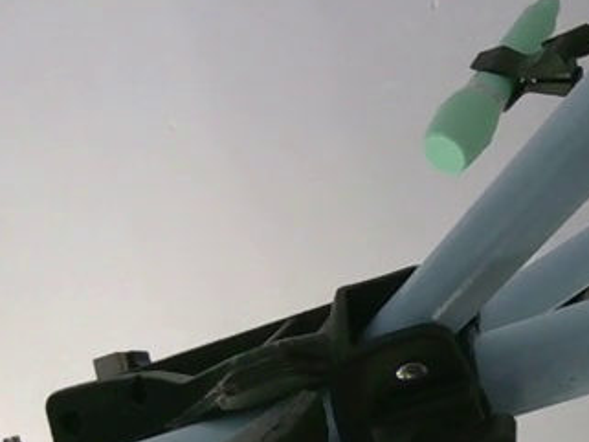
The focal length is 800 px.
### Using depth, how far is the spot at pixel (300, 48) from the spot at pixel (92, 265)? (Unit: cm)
32.6cm

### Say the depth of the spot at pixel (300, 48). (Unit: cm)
85.1cm

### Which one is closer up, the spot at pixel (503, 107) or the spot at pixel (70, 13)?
the spot at pixel (503, 107)

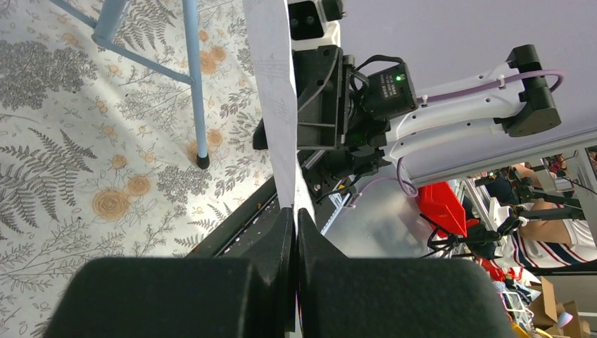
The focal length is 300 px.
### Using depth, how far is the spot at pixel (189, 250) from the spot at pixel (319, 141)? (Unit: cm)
25.7cm

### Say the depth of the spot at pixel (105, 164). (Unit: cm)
38.4cm

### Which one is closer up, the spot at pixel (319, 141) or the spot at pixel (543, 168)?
the spot at pixel (319, 141)

